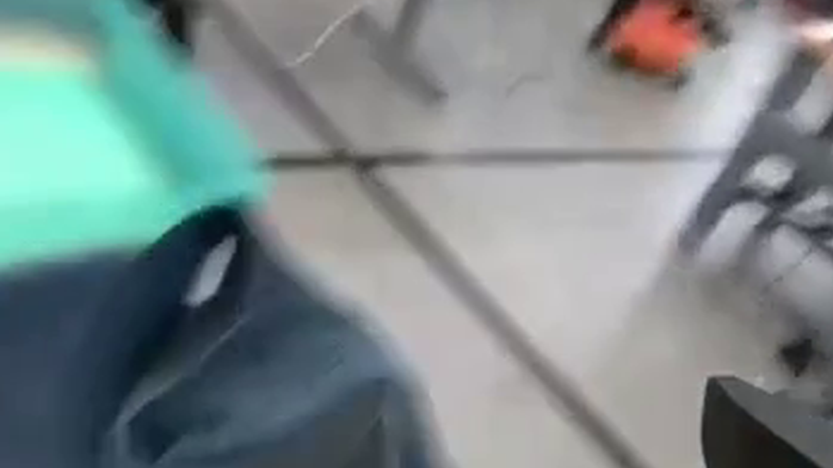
How far apart are the jaw tips and the grey cloth at column 3, row 454? Answer in m. Digits only.
0.261
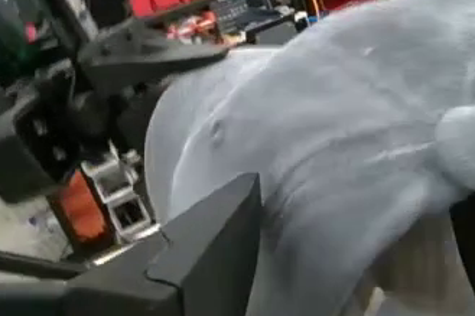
How far apart are the jaw tips and the grey cloth at column 452, row 93? Answer in m. Digits only.
0.032
